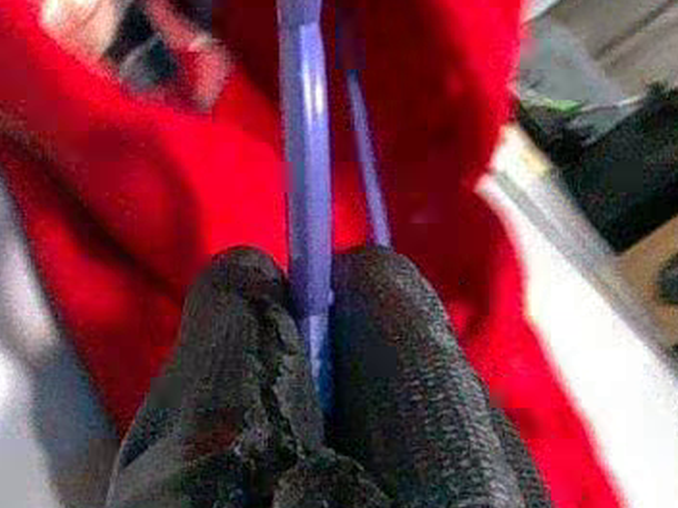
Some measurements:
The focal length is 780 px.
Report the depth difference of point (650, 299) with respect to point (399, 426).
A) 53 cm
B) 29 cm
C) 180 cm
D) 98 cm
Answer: D
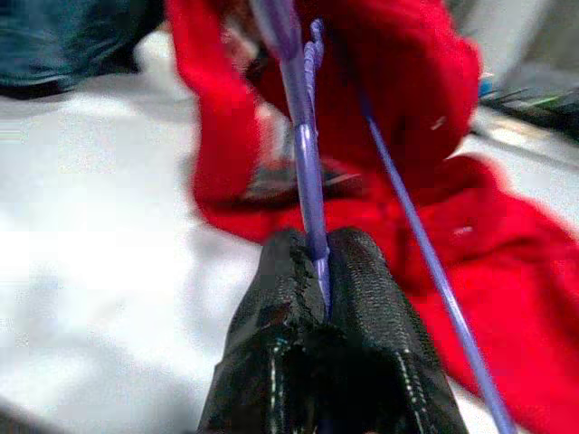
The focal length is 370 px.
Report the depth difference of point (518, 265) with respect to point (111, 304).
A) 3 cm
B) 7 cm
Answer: B
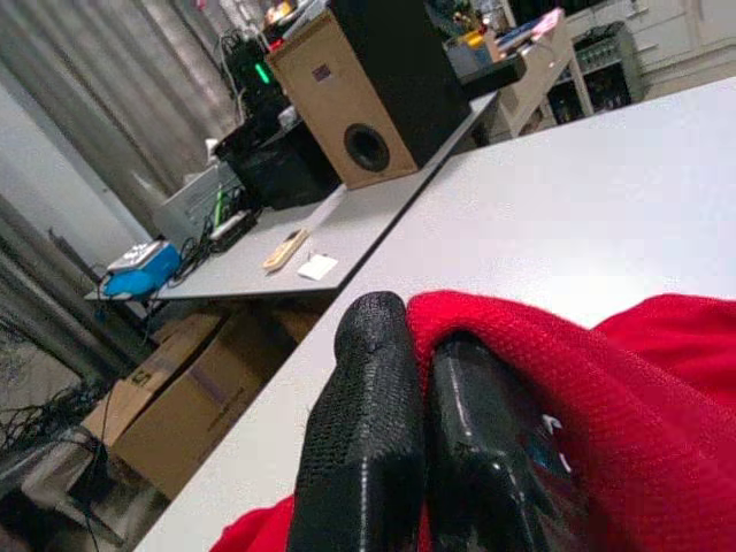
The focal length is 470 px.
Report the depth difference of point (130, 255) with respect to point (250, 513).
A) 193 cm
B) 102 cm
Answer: B
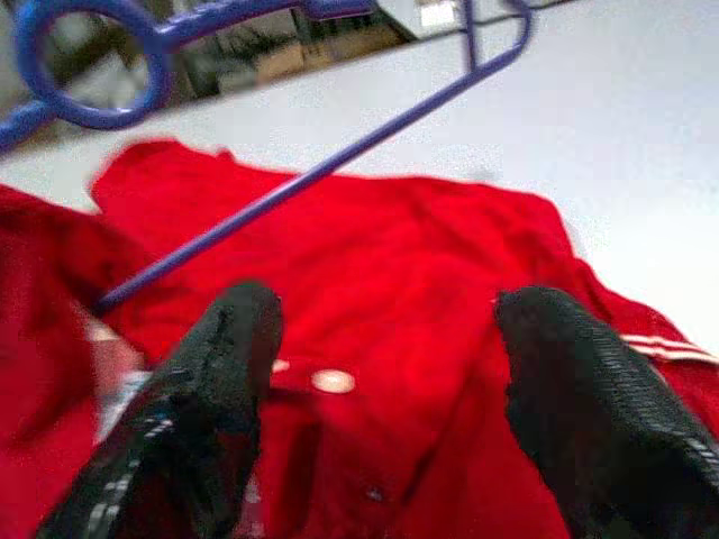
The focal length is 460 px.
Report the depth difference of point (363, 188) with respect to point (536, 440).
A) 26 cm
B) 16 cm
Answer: A
